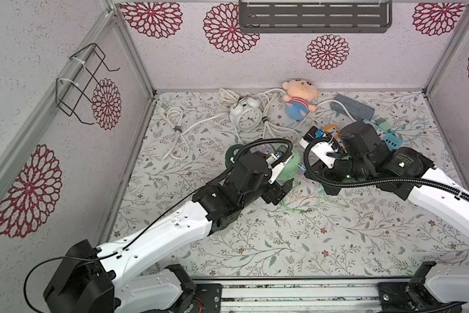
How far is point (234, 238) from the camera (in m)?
0.86
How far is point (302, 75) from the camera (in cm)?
123.6
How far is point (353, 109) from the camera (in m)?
1.14
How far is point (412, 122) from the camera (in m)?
1.13
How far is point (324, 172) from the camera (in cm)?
62.3
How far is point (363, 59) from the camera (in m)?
1.17
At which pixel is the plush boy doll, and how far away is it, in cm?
(298, 95), 112.4 cm
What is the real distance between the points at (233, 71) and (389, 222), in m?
0.80
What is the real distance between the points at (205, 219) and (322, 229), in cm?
45.5
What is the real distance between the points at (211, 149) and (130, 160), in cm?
30.9
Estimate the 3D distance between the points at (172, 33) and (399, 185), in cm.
92.1
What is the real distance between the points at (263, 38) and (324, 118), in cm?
38.6
